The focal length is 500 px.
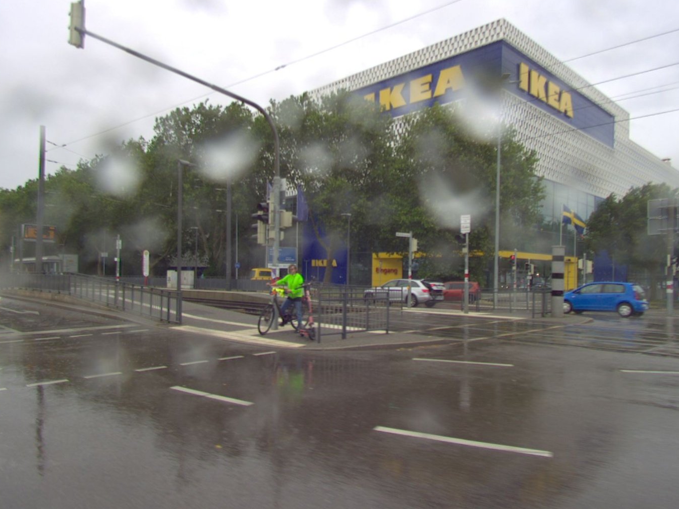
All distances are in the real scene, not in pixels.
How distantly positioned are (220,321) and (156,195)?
43661mm

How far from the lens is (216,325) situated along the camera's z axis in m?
14.0

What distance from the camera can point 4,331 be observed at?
12872mm

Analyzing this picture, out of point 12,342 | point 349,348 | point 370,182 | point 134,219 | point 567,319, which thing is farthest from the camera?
point 134,219

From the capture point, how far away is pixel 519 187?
42912 millimetres

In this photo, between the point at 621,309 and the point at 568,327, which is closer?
the point at 568,327

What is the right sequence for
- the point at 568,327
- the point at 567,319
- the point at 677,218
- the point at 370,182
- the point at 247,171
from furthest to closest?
the point at 247,171 > the point at 370,182 > the point at 677,218 > the point at 567,319 > the point at 568,327

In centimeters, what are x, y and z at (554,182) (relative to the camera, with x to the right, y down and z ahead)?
(2998, -975, 7201)

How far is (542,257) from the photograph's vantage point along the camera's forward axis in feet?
226

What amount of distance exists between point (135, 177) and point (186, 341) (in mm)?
47381

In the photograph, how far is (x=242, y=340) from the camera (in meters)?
11.1

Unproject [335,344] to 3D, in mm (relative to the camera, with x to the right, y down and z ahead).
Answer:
(-81, 1768, 10143)

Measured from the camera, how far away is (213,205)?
54.7m

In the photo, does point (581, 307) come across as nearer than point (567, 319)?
No

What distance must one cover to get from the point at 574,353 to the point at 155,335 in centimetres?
938

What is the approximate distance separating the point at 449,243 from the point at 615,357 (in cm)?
3172

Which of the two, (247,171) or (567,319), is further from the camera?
(247,171)

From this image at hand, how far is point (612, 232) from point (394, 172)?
72.3 feet

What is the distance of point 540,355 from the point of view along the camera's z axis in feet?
29.9

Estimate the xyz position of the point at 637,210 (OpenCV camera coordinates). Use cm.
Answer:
(2708, -387, 4720)

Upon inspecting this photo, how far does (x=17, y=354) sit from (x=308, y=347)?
5542 mm

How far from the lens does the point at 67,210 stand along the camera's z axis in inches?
2446

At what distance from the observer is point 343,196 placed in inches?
1923
